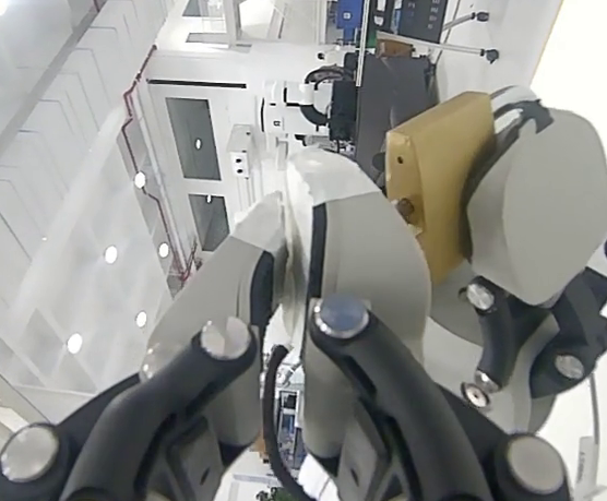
<question>Give me the depth of the spot at (450, 431).</question>
<answer>around 0.074 m</answer>
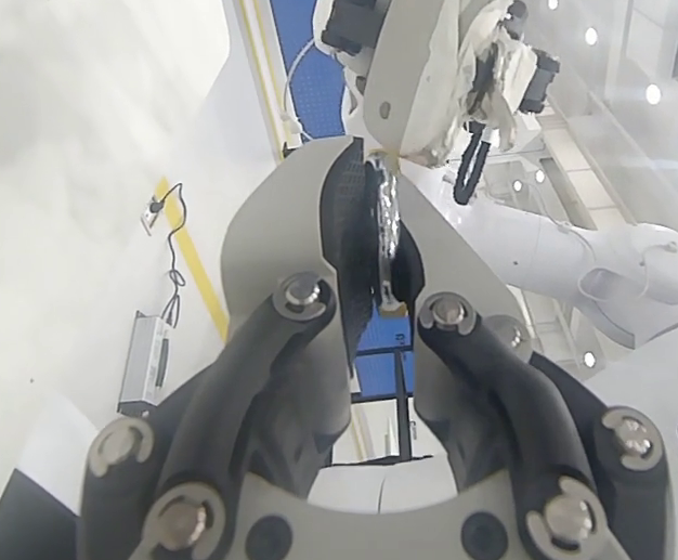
<question>Give me the depth of the key at (387, 250).</question>
<answer>around 0.114 m</answer>
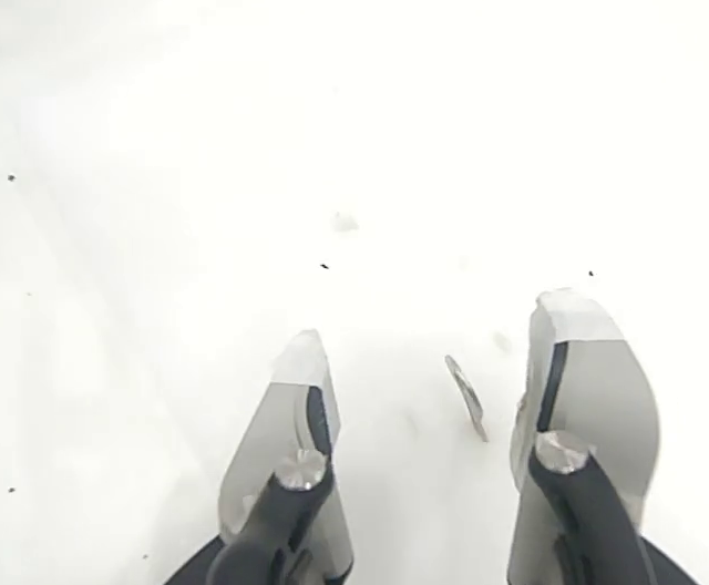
<question>Give me the depth of the small silver key at (468, 396).</question>
<answer>around 0.167 m</answer>
